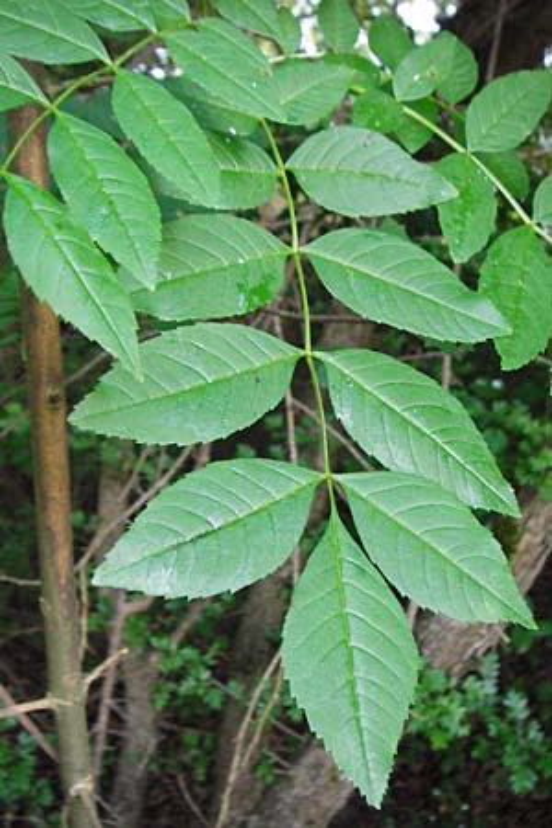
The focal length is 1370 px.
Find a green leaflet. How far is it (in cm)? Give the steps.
Pixel: (348, 661)
Edge pixels: (333, 514), (374, 805)
Span in the image = √((374 − 333)² + (805 − 514)²) = 294 px
Real span ≈ 9.0 cm
Distance = focal length × real span / span in the image = 1370 × 9.0 / 294 = 41.9 cm
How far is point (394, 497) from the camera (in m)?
0.446
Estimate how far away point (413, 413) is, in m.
0.460
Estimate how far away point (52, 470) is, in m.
0.531
